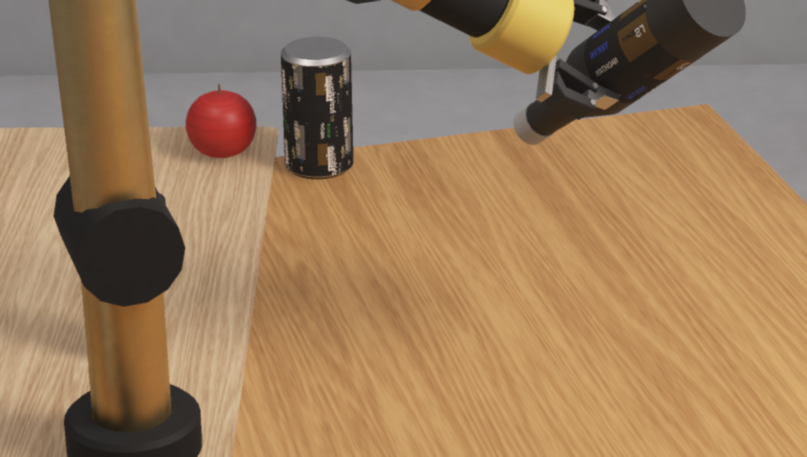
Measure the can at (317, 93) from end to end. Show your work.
Actual size: about 13.3 cm
Endpoints: (315, 37), (320, 178)
Apparent size = sqrt((320 - 315)^2 + (178 - 37)^2) = 141 px
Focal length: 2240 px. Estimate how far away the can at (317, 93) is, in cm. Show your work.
Distance = focal length * actual size / apparent size = 2240 * 13.3 / 141 = 211.3 cm
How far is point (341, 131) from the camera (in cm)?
210.4
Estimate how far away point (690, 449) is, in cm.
168.8
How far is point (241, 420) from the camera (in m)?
1.733
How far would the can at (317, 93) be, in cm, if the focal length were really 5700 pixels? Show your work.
Distance = focal length * actual size / apparent size = 5700 * 13.3 / 141 = 537.7 cm
